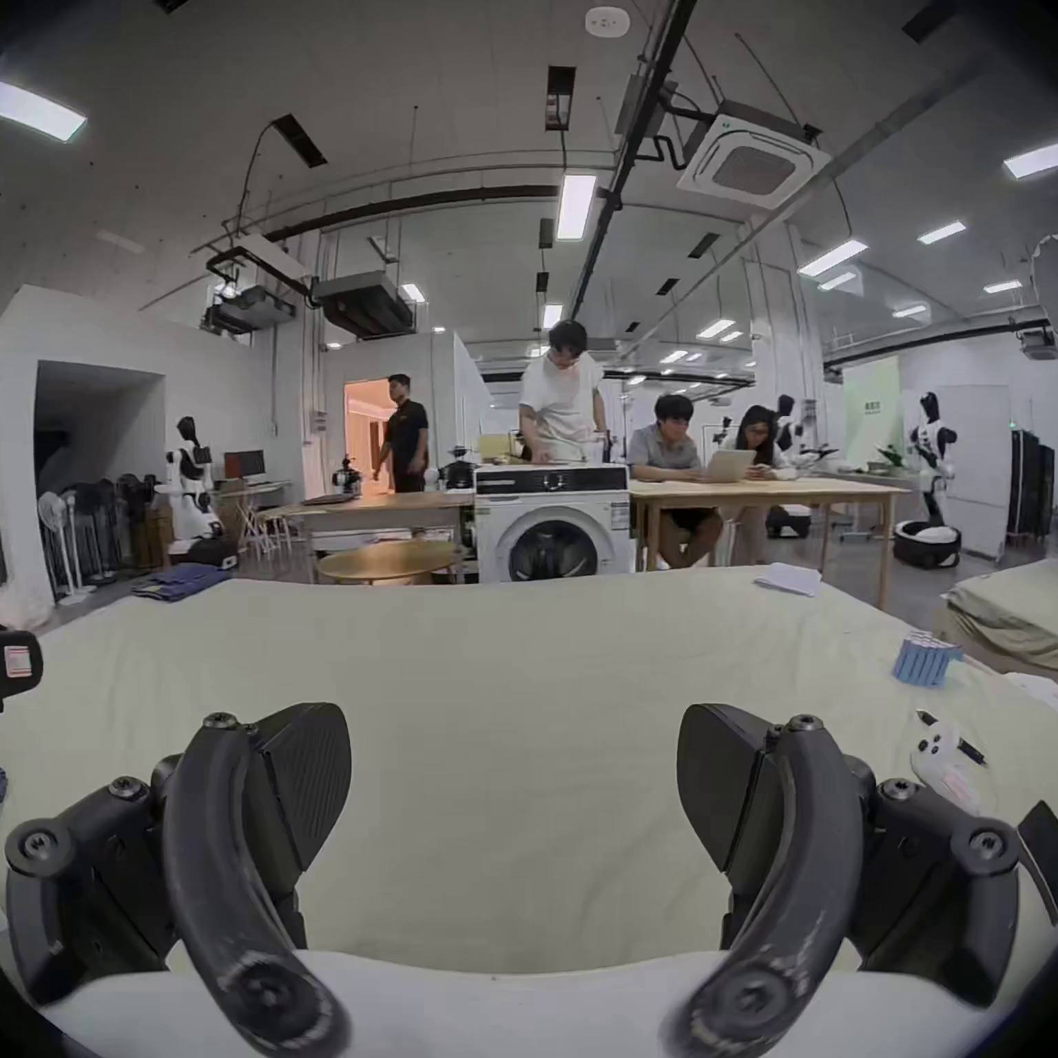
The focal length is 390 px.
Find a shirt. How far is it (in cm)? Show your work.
Pixel: (561, 395)
Endpoints: (521, 395), (593, 407)
Size in the image = sqrt((593 - 521)^2 + (407 - 395)^2) = 73 px
Actual size: about 37.8 cm
Distance = focal length * actual size / size in the image = 390 * 37.8 / 73 = 201.9 cm
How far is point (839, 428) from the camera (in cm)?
444.7
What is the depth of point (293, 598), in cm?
90.1
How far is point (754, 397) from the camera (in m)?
5.806
